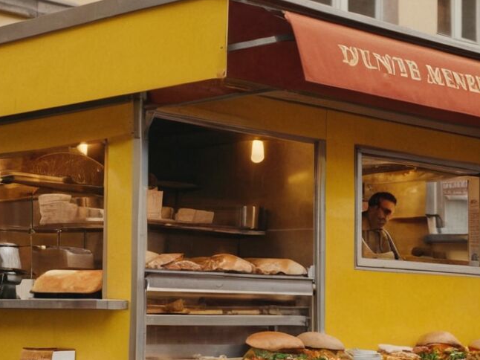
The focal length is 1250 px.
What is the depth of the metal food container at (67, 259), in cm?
782.0
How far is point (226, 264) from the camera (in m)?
7.82
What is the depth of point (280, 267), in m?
7.96
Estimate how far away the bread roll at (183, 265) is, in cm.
747.7
